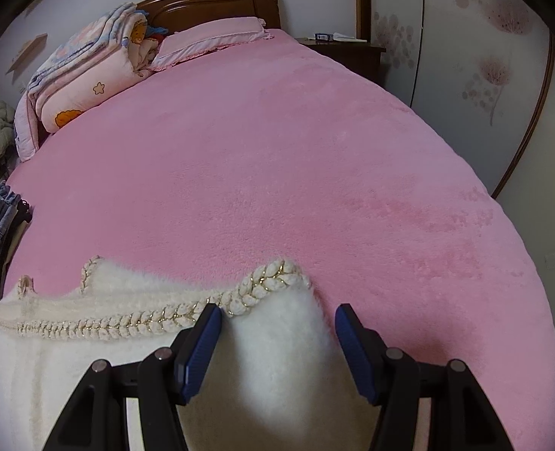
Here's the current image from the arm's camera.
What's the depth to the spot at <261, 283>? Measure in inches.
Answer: 5 inches
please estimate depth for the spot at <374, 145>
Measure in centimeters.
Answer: 22 centimeters
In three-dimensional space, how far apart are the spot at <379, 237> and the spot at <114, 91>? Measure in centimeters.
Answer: 110 centimeters
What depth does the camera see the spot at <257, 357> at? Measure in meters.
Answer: 0.10 meters
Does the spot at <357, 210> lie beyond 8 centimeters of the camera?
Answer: yes
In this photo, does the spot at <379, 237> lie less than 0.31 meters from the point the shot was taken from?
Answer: yes
